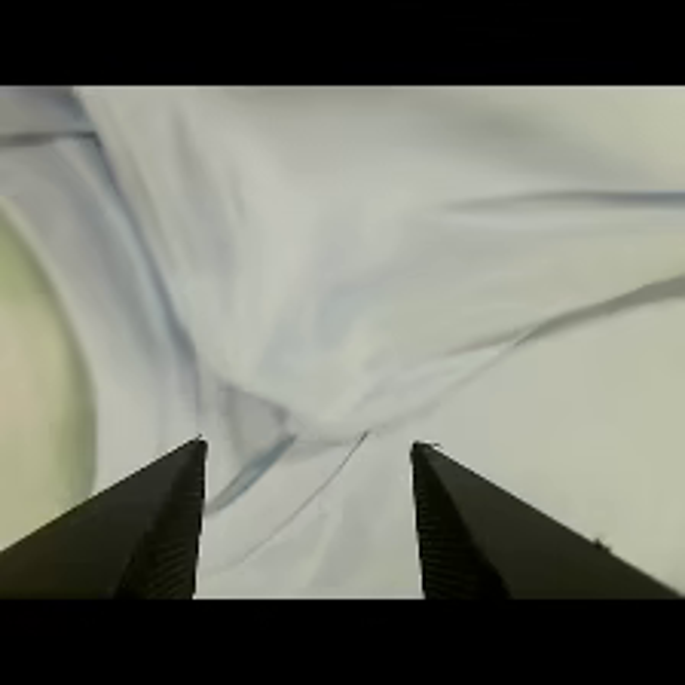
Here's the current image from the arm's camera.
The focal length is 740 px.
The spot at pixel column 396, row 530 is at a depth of 0.296 m.
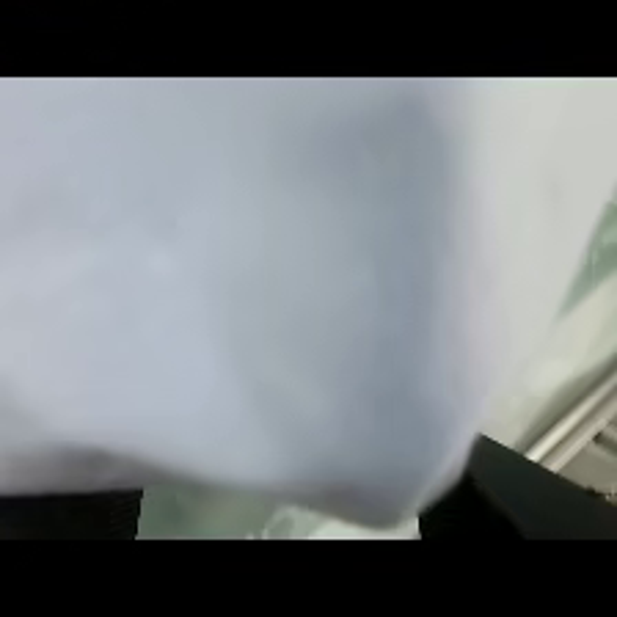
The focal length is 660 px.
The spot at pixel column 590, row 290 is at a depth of 0.293 m.
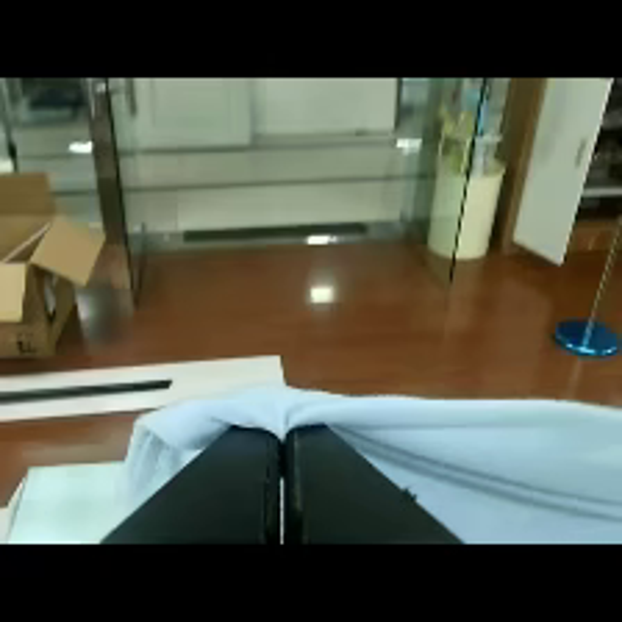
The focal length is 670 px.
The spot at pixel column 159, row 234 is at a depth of 1.435 m.
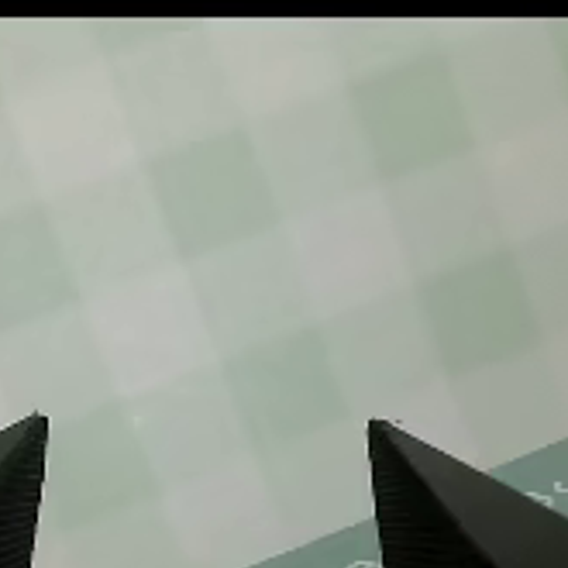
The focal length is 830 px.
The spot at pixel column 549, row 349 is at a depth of 0.326 m.
